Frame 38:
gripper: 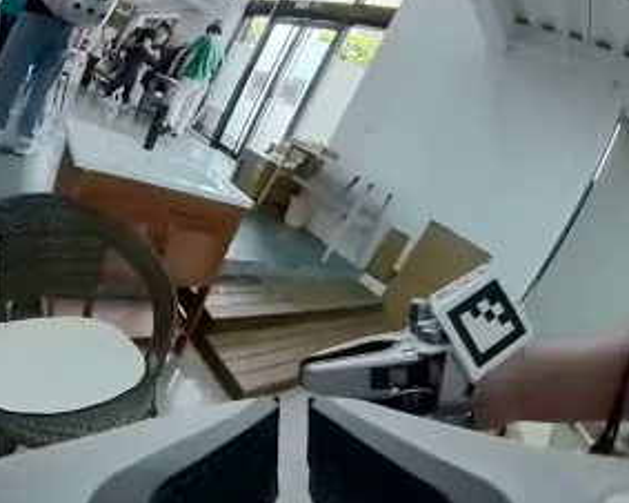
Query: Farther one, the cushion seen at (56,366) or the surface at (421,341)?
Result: the cushion seen at (56,366)
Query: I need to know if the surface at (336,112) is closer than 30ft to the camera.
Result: yep
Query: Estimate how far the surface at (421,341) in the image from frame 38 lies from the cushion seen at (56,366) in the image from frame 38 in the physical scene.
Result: 2.6ft
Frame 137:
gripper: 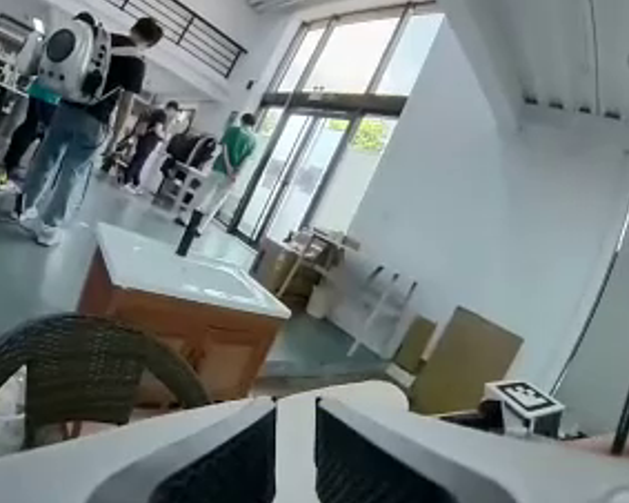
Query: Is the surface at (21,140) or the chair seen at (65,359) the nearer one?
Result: the chair seen at (65,359)
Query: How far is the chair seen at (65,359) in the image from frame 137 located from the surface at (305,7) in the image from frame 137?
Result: 22.9ft
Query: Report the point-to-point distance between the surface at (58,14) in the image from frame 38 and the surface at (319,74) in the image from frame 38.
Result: 11.5ft
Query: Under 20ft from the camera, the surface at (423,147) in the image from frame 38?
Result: yep
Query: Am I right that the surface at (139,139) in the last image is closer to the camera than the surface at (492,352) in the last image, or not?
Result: nope
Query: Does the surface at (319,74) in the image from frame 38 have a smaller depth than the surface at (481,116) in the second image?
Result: nope
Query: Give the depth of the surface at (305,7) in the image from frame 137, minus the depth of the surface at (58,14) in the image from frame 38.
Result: 14.3ft
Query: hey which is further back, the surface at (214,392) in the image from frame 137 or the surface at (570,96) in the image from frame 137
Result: the surface at (570,96) in the image from frame 137
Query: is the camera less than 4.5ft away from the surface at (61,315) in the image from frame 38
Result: yep
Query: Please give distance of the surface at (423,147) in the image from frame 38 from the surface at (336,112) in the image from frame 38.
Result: 4.9ft
